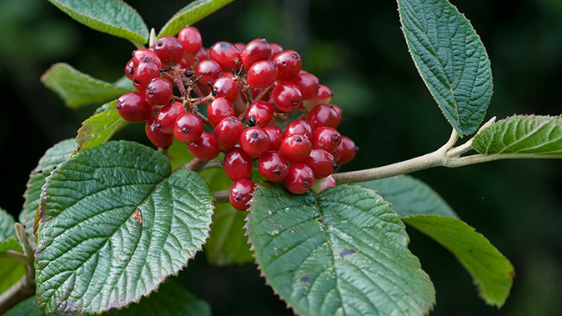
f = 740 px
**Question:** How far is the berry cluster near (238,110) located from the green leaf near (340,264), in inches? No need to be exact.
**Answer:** roughly 2 in

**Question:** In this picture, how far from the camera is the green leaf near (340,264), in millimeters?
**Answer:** Close to 183 mm.

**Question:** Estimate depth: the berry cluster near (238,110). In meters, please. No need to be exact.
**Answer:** Around 0.22 m.

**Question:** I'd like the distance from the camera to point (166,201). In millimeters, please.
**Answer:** Around 199 mm.

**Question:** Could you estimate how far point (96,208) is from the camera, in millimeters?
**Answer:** Estimated at 194 mm.

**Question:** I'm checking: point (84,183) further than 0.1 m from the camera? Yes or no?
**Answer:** Yes.

